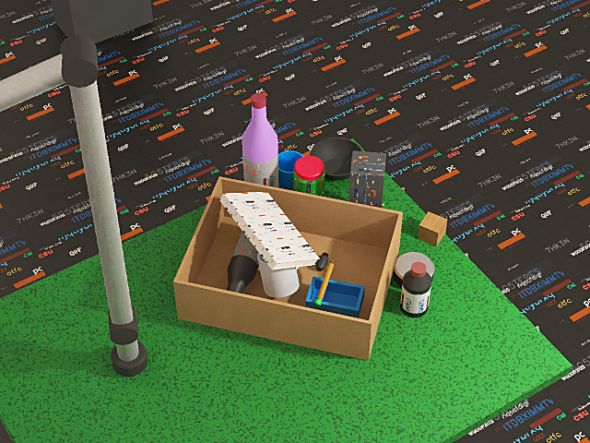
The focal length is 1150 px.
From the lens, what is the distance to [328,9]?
4.53 metres

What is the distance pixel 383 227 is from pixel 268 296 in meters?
0.28

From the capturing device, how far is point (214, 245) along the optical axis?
249.1 centimetres

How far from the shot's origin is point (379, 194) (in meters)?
2.40

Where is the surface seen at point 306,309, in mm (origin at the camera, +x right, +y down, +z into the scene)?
(22, 170, 2226)

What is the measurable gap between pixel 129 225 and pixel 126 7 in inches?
39.97

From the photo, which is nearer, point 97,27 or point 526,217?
point 526,217

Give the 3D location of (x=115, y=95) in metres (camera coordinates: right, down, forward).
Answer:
(-0.652, -0.458, 4.192)

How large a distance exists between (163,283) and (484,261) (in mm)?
1518

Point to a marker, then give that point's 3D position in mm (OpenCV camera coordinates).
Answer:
[324, 282], at (61, 125, 2352)

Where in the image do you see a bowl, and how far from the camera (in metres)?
(336,156), 2.666 metres

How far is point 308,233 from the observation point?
2513 mm

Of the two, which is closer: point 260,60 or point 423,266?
point 423,266

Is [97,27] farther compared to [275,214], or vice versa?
[97,27]

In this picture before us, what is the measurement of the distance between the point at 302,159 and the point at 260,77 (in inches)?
72.77

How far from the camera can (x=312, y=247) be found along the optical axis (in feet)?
8.15

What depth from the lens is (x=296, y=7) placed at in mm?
4536

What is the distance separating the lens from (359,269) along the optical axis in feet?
8.02

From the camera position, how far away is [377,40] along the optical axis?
4402 millimetres
